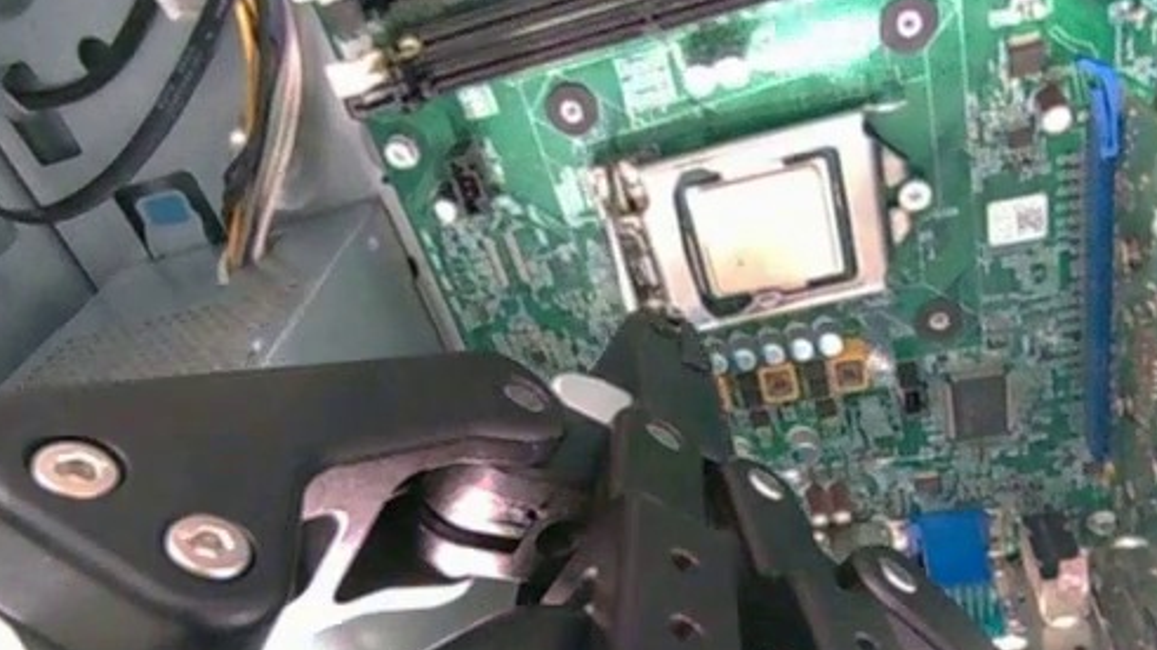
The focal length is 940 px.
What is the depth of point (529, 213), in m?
0.24
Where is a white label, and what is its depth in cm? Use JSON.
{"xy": [1019, 222], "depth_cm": 22.0}
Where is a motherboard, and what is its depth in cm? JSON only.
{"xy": [830, 116], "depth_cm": 20.8}
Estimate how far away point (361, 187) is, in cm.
24.8
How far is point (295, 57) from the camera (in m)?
0.22
